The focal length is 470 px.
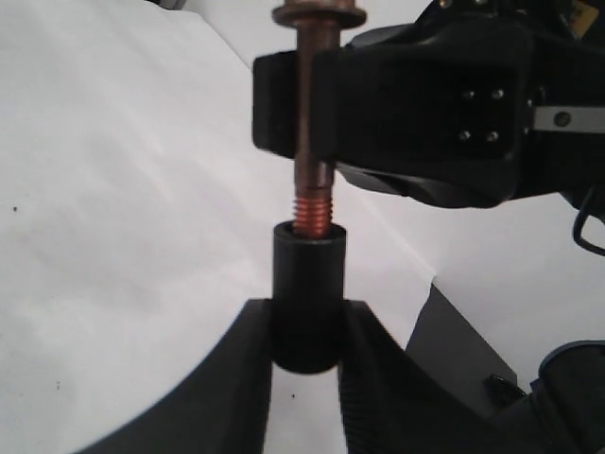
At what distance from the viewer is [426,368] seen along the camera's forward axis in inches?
18.99

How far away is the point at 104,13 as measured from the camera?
0.54m

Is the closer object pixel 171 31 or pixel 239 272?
pixel 239 272

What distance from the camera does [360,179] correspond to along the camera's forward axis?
0.16 meters

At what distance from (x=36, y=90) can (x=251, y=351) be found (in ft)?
1.17

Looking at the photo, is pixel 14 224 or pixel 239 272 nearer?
pixel 14 224

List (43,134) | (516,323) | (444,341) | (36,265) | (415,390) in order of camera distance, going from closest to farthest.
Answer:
1. (415,390)
2. (36,265)
3. (43,134)
4. (444,341)
5. (516,323)

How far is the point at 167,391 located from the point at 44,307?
0.08m

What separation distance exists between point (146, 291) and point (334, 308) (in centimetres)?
21.7

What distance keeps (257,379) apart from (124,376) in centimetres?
18.7

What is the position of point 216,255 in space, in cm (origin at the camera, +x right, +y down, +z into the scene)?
(-6.9, 3.9, 36.8)

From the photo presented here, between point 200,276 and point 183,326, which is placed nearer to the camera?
point 183,326

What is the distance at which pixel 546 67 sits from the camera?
0.12m

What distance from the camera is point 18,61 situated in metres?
0.37

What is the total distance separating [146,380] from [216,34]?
654 millimetres

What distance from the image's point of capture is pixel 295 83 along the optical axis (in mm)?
100

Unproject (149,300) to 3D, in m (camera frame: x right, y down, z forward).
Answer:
(-0.096, 0.058, 0.293)

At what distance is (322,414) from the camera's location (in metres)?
0.33

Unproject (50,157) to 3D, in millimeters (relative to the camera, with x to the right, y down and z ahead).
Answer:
(-172, -34, 321)

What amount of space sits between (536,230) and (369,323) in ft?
1.94

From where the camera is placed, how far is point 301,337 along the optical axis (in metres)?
0.11

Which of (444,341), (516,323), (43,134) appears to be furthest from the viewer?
(516,323)

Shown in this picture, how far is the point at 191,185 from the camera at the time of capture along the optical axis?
41.3 cm
